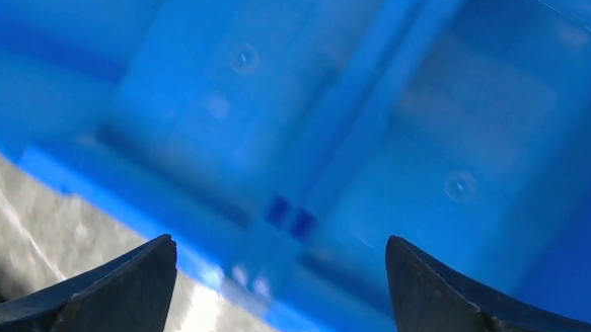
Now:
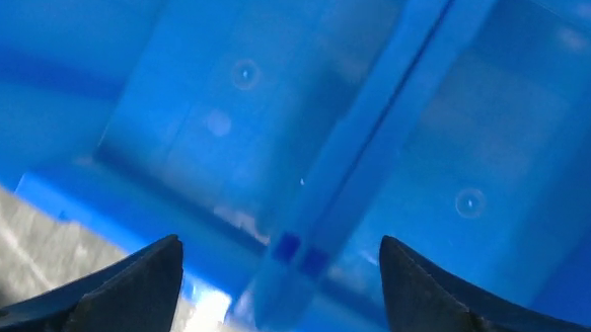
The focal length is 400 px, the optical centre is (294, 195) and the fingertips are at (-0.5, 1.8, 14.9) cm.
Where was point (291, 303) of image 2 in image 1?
[280, 277]
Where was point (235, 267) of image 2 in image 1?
[229, 245]
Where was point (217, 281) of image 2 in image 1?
[211, 257]
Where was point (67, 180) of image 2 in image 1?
[69, 156]
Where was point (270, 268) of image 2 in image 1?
[259, 242]
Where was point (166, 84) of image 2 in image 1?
[167, 67]
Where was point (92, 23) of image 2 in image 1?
[97, 4]
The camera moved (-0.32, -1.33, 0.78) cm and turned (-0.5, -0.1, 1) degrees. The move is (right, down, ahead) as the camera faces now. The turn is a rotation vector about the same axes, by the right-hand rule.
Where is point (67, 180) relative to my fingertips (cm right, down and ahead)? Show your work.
Same point in image 1: (69, 156)
Lens distortion: small
Without the rotation = (69, 156) rotated by (0.5, 0.1, -1) degrees = (69, 156)
Parallax in y = 156 − 180 = -24 px
Pixels from centre = 156 − 195 = -39 px
Depth = (focal length × move down − pixels from centre × move ahead) / parallax = (400 × (-1.33) − (-39) × 0.78) / (-24) = (-532 − (-30.42)) / (-24) = -501.58 / (-24) = 20.9 cm
Right of the camera = (x − centre x) × depth / focal length = (67 − 294) × 20.9 / 400 = -11.9 cm
Down from the camera = (y − centre y) × depth / focal length = (180 − 195) × 20.9 / 400 = -0.8 cm
From the fingertips = (right, down, depth) − fingertips = (-11.9, -0.8, 20.9) − (-0.5, 1.8, 14.9) = (-11.4, -2.6, 6.0) cm
Would closing now pinch that exact spot? no
